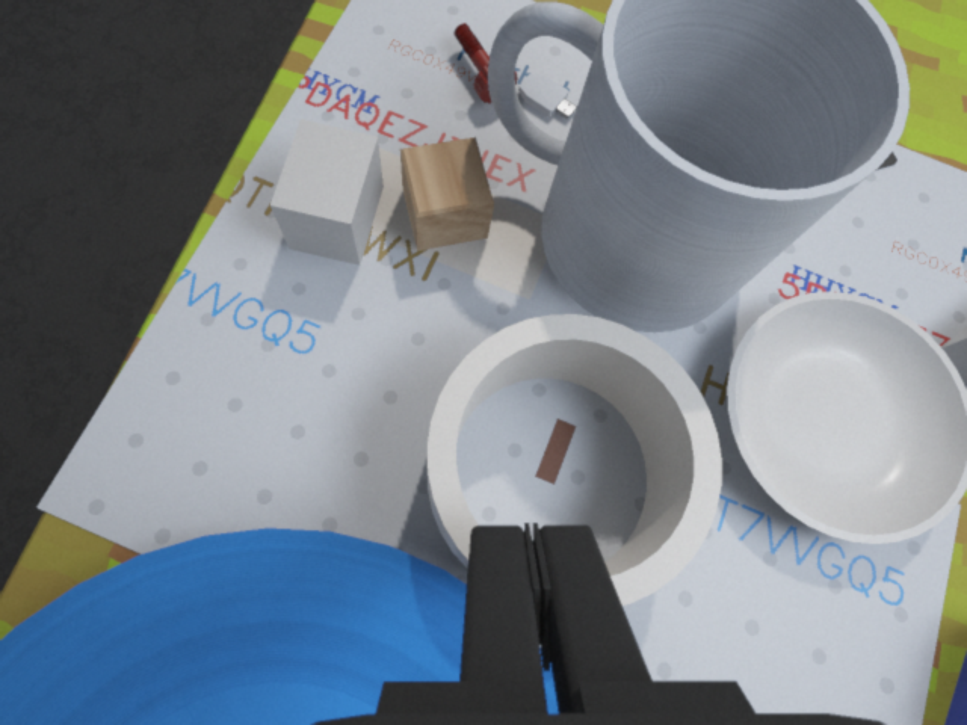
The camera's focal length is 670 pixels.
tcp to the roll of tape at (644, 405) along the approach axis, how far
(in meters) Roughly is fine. Approx. 0.08 m.
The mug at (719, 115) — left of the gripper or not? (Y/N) N.
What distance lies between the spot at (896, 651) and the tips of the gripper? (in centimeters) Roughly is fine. Approx. 17 cm.
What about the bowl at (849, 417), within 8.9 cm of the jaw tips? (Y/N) N.
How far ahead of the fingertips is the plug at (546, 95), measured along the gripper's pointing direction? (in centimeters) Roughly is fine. Approx. 15 cm.
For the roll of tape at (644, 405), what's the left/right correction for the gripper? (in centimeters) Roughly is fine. Right: 5 cm.
